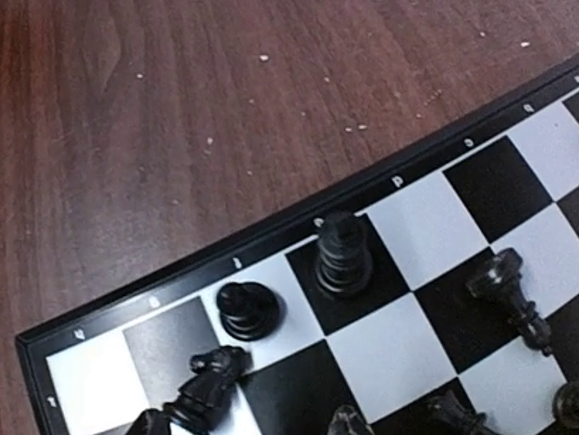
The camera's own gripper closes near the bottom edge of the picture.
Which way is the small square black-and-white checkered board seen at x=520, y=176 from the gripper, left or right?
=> Confirmed: right.
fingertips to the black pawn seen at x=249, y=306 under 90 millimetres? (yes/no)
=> Yes
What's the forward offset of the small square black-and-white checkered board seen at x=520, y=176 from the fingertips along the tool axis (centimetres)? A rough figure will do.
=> That'd be 8 centimetres.
